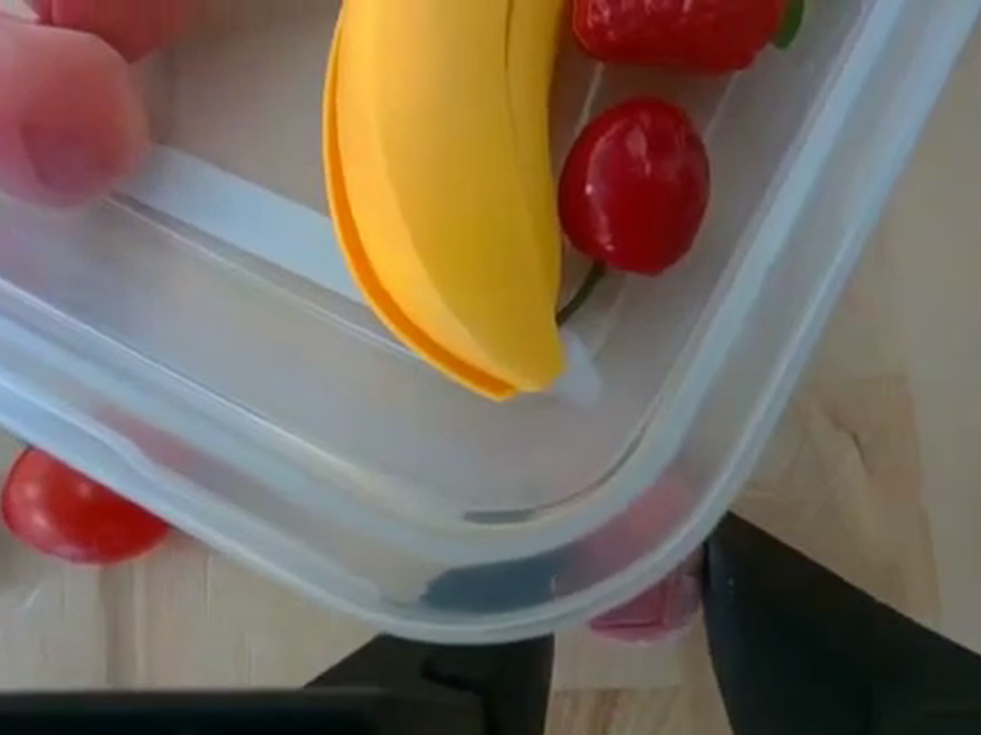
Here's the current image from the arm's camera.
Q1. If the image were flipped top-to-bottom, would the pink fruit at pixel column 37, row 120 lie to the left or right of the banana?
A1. Left.

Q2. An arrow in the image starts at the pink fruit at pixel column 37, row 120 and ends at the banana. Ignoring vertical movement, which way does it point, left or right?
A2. Right.

